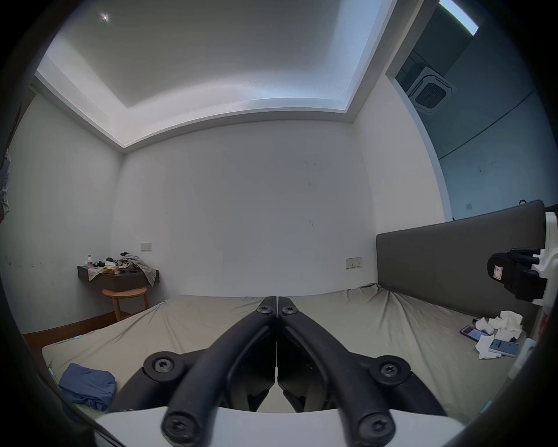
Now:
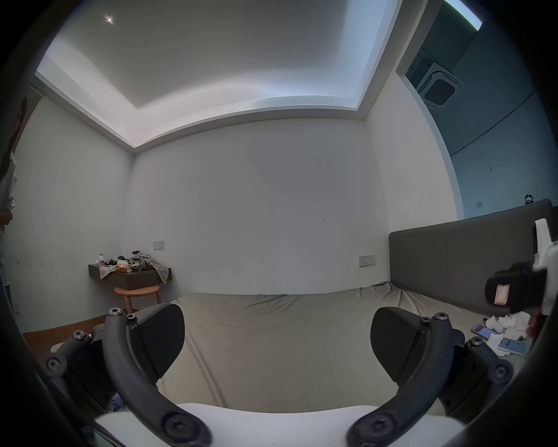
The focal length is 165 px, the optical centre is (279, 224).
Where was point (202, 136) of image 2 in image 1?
[191, 137]
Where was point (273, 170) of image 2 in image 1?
[260, 171]
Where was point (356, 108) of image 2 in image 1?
[345, 110]
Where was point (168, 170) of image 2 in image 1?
[157, 171]
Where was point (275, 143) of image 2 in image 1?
[263, 145]
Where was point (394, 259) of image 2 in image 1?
[382, 260]
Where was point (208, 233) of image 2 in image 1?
[195, 235]
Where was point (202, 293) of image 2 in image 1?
[189, 295]
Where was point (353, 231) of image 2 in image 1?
[340, 233]
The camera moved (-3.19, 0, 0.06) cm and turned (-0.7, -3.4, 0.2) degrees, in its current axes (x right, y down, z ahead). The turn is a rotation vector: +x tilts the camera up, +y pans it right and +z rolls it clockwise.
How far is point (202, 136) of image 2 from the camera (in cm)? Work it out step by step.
Same point in image 1: (191, 137)
Lens distortion: too large to triangulate
Depth by eye ≈ 169.4 cm
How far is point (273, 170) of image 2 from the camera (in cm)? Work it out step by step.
Same point in image 1: (260, 171)
Lens distortion: small
With the camera's turn undone = (260, 171) rotated by (0.7, 3.4, -0.2) degrees = (270, 169)
Parallax in x = 270 - 273 = -3 px, too small to triangulate
Depth by eye ≈ 158.1 cm
